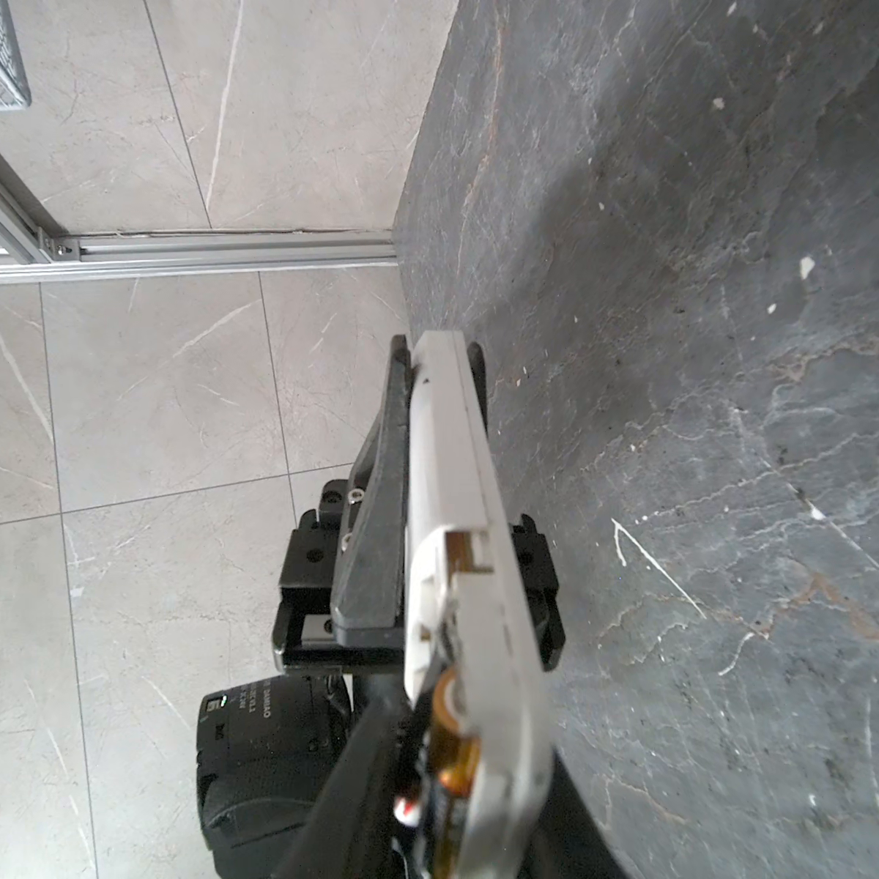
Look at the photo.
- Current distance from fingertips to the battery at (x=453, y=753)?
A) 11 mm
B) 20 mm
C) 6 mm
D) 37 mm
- D) 37 mm
